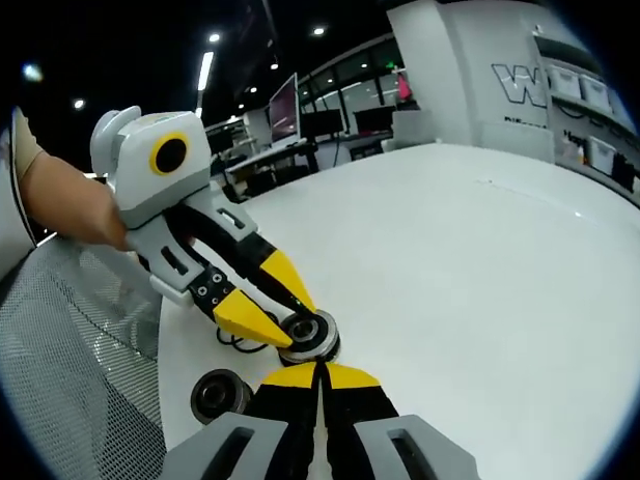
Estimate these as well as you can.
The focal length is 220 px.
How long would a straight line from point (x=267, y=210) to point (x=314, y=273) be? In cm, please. 25.5 centimeters or so.
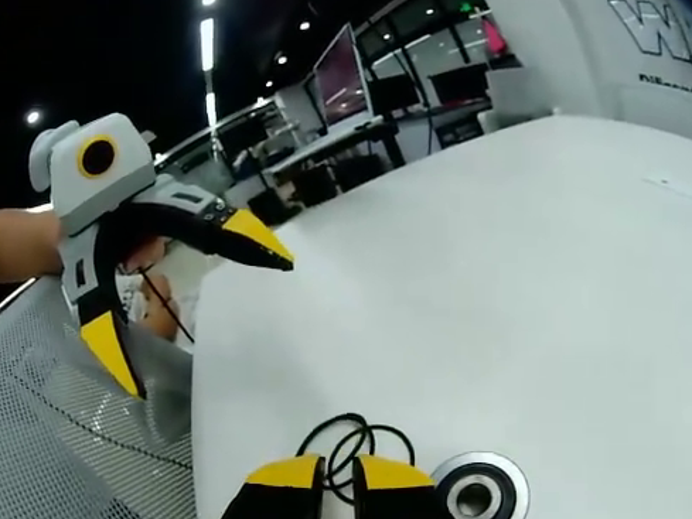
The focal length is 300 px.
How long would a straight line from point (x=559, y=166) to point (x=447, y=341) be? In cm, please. 36.5 centimeters or so.
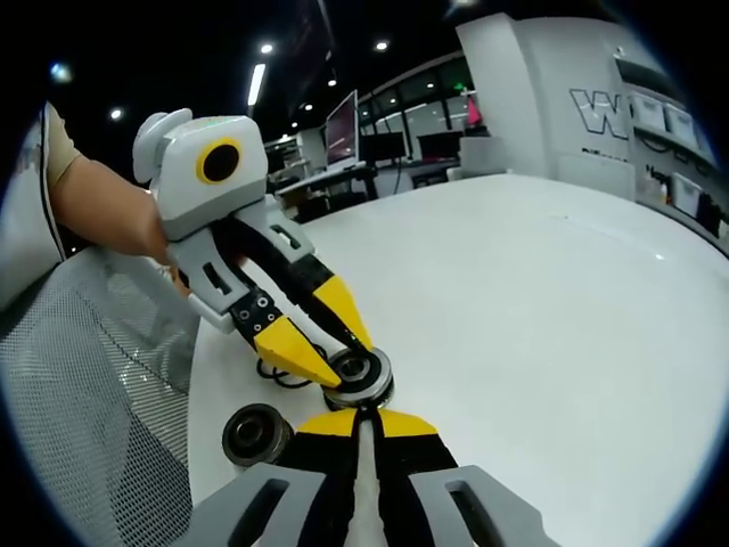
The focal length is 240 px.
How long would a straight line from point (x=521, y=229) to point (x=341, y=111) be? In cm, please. 67.5 centimeters or so.
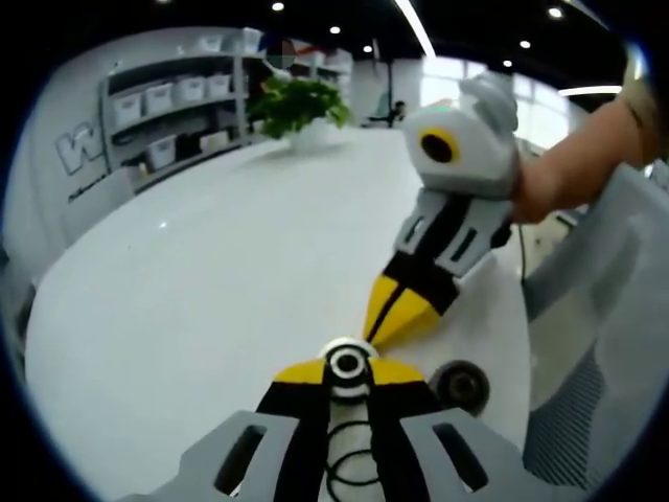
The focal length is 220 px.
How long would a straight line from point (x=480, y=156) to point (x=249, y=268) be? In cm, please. 23.4 centimeters or so.
